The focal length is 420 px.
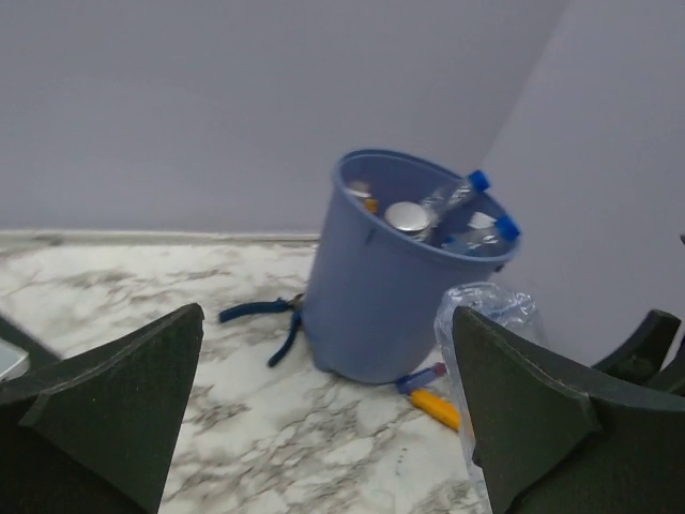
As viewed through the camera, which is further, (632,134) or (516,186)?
(516,186)

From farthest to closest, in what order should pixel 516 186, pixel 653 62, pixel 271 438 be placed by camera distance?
1. pixel 516 186
2. pixel 653 62
3. pixel 271 438

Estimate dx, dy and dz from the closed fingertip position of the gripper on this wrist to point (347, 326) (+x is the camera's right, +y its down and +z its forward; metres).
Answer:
(0.008, 0.061, 0.376)

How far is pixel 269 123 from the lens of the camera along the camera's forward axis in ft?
2.249

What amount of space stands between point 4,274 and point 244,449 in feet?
1.325

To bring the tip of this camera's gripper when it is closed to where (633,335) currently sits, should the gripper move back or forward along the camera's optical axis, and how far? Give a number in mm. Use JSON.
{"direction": "forward", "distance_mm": 89}

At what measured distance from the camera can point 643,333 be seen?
23.4 cm

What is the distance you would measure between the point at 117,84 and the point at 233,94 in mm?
157

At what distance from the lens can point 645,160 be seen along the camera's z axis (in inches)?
26.07

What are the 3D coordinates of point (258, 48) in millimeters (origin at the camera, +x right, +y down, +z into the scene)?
(-127, -309, 604)

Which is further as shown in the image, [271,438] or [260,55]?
[260,55]

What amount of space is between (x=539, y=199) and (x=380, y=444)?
568 mm

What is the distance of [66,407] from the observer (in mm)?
76

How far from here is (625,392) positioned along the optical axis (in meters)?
0.074

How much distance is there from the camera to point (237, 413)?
20.22 inches

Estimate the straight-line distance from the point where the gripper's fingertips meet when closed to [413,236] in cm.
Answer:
36.6

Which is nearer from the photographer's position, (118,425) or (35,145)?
(118,425)

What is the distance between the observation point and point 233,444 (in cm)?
48.3

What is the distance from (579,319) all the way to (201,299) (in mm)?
659

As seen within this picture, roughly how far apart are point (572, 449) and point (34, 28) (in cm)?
65.9

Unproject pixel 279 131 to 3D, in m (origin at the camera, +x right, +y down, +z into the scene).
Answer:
(-0.111, -0.220, 0.703)

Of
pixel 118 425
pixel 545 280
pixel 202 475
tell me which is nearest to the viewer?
pixel 118 425

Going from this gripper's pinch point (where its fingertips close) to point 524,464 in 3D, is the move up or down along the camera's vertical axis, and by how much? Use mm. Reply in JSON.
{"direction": "down", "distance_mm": 25}

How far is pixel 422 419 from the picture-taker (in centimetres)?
59.6

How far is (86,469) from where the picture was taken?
0.082 metres

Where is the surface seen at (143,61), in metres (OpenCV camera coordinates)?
(-0.271, -0.268, 0.556)

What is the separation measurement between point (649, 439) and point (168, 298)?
64.2cm
